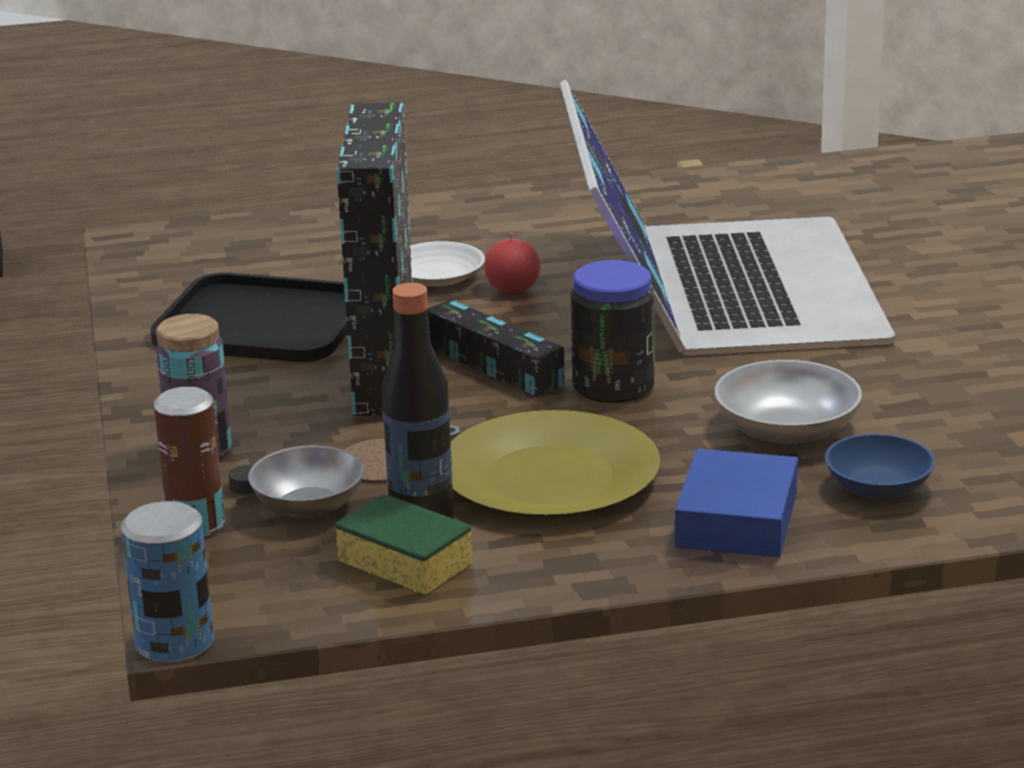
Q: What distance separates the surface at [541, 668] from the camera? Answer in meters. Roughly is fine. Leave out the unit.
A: 3.4
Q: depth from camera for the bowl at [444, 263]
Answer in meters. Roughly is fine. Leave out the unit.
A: 2.6
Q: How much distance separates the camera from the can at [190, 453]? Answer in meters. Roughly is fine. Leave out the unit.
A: 2.0
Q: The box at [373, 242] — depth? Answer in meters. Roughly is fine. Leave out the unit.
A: 2.2
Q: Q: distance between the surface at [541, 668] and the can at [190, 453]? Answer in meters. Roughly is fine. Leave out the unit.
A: 1.5
